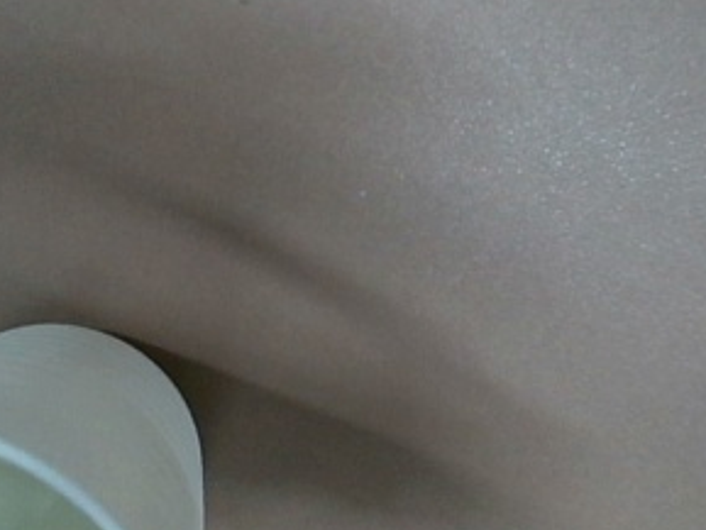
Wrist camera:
Input: How far away from the viewer does pixel (484, 98) sit (centimetres)?
Output: 17.7 centimeters
Input: In this picture, how far from the camera is pixel (648, 343) (centimetres)?
Output: 18.7 centimeters
Input: Give me the range from the camera to pixel (538, 328). I need it in centimetres.
Output: 18.6 centimeters
Input: How far into the scene is pixel (179, 74), counting from the camera (centimetres)?
Output: 17.4 centimeters
